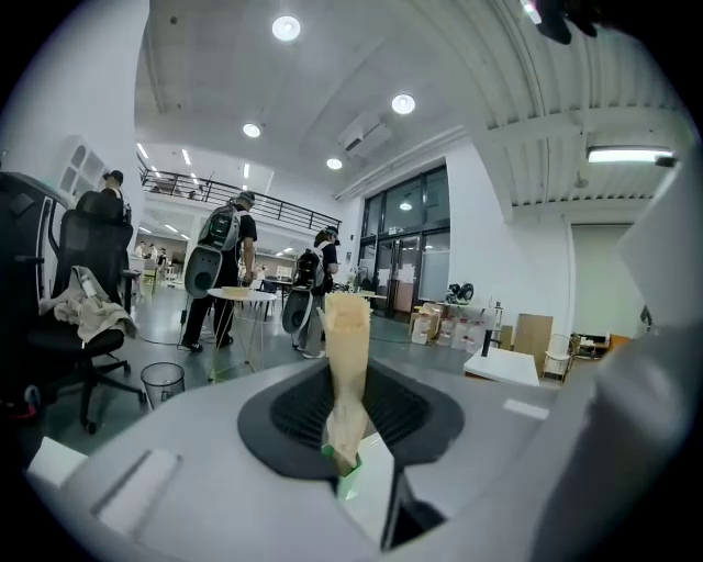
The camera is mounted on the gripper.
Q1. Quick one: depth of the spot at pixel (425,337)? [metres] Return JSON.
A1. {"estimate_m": 2.642}

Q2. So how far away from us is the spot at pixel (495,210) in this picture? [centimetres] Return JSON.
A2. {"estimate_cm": 248.2}

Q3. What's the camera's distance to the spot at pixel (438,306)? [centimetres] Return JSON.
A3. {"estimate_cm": 302.7}

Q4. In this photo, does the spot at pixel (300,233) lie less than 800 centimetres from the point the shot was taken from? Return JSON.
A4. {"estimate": true}

